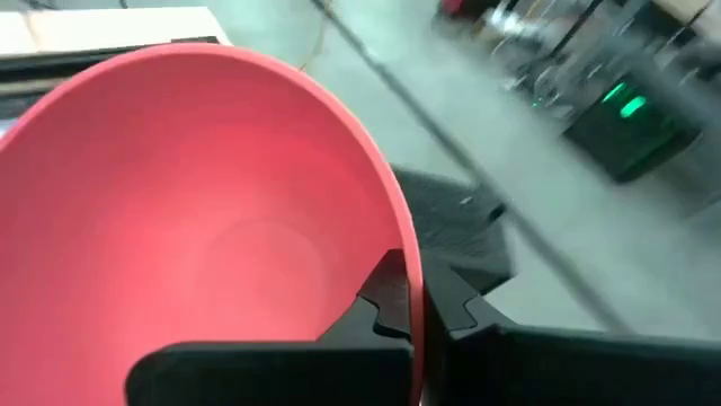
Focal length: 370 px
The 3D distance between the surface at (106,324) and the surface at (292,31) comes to 259 cm.
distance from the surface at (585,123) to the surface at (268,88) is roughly 303 cm
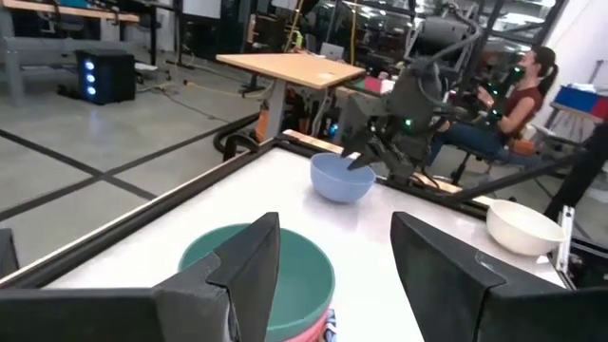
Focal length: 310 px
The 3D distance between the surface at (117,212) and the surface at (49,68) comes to 211 cm.
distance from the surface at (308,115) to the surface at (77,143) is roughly 185 cm
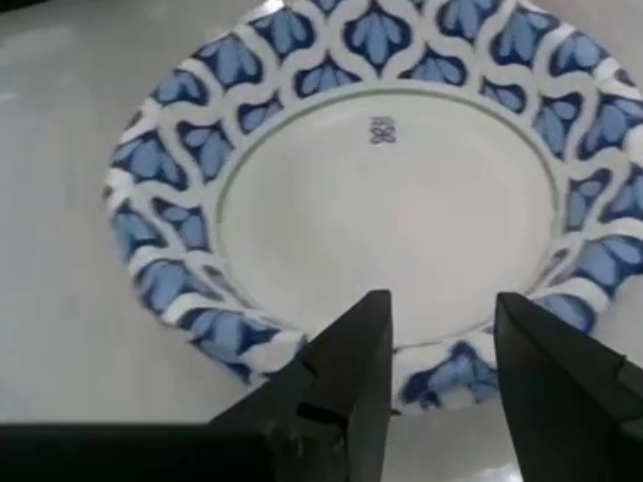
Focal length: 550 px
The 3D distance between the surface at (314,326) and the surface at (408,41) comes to 13 cm.
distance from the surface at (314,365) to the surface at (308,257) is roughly 16 cm
